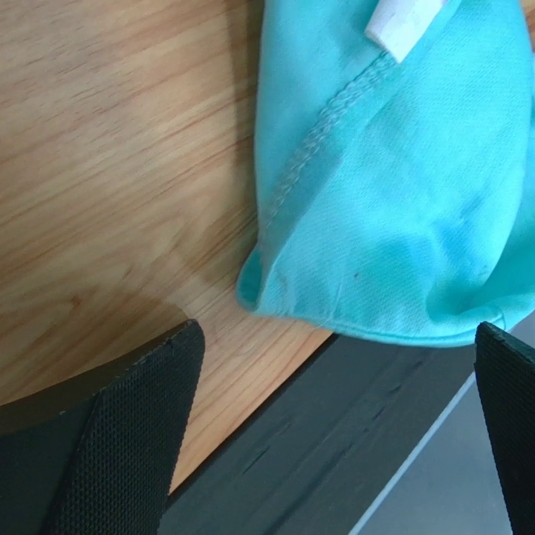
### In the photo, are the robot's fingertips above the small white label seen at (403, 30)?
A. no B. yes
A

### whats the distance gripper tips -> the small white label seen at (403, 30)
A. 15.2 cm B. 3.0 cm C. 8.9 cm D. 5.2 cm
C

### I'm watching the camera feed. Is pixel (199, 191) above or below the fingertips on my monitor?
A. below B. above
B

